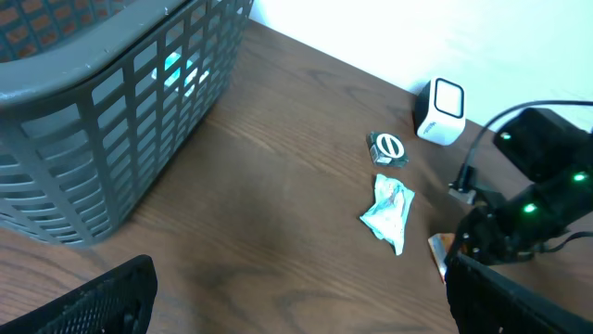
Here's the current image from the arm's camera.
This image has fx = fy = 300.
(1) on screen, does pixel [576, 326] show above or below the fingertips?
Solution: below
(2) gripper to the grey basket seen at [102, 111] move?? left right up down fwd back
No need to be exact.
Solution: left 5 inches, then up 1 inch, then forward 4 inches
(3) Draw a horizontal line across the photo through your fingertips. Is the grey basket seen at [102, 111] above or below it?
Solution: above
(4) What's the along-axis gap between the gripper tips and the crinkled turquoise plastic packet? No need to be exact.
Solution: 12 inches
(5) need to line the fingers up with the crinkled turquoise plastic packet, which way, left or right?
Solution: right
